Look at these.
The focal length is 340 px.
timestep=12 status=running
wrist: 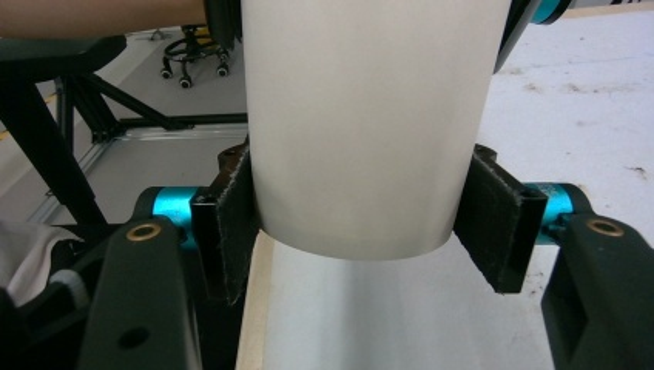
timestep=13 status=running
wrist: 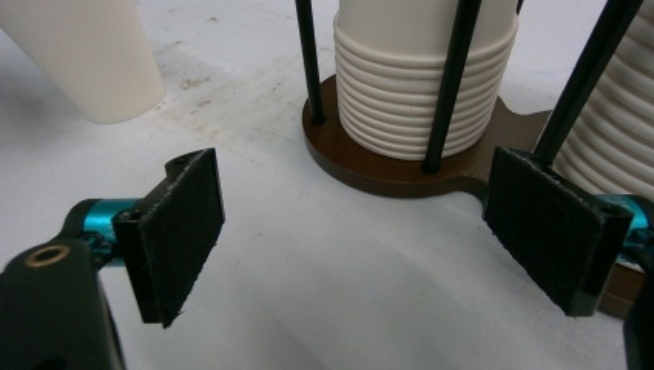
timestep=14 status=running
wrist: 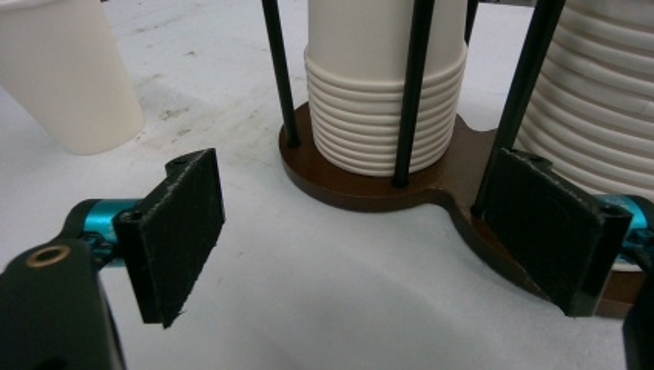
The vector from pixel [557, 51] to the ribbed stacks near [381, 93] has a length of 6 cm.
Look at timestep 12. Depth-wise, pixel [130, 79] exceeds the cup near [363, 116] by 207 cm.
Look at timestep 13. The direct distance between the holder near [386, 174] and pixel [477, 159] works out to 4 cm.
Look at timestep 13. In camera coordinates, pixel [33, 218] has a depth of 16 cm.
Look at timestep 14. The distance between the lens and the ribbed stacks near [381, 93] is 13 cm.
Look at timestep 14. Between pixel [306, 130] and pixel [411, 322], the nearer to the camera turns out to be pixel [411, 322].
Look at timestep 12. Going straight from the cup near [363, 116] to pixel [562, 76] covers 37 cm.
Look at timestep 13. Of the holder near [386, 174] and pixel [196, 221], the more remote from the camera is the holder near [386, 174].
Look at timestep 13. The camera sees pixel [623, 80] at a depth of 9 cm.
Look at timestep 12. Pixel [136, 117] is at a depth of 165 cm.
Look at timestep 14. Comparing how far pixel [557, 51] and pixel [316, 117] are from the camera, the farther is pixel [316, 117].
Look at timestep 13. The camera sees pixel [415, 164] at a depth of 15 cm.
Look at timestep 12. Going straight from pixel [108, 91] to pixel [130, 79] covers 87 cm.
